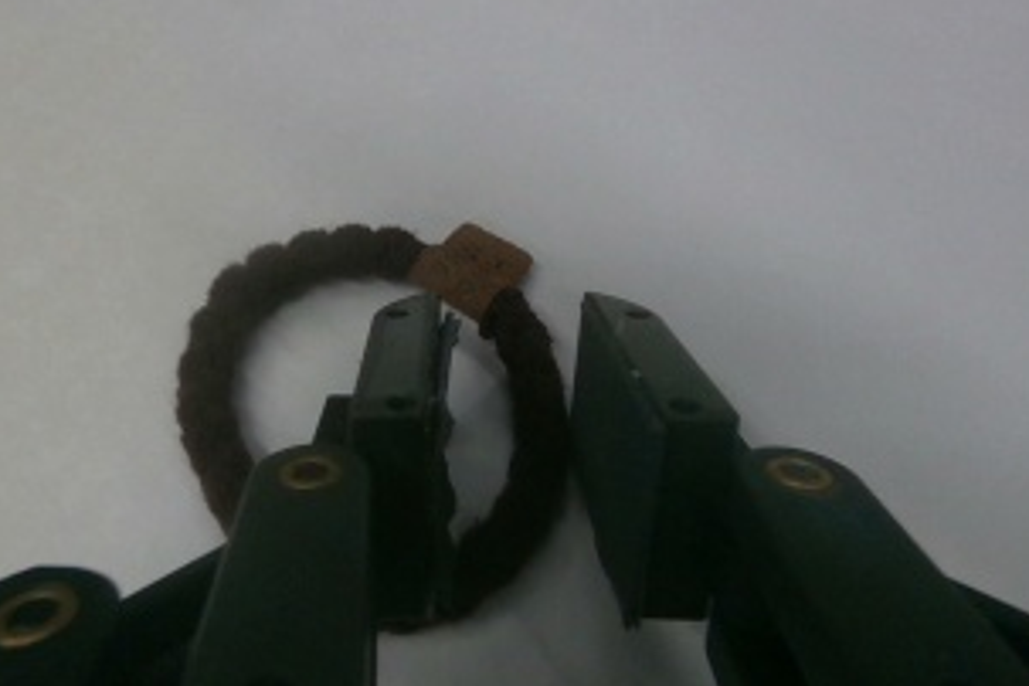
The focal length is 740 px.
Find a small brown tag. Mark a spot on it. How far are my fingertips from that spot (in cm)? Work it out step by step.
Where the fingertips would meet: at (495, 361), depth ~ 11.2 cm
Small brown tag: at (466, 269), depth ~ 12.3 cm
Forward = object depth - fingertip depth = 12.3 - 11.2 = 1.1 cm
Right of the fingertips ~ -0.4 cm
Down from the fingertips ~ -1.5 cm
Total distance = sqrt(forward**2 + right**2 + down**2) = sqrt(1.1**2 + (-0.4)**2 + (-1.5)**2) = 1.9 cm
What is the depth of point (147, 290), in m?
0.130
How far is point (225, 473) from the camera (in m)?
0.109
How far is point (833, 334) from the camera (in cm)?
11.7
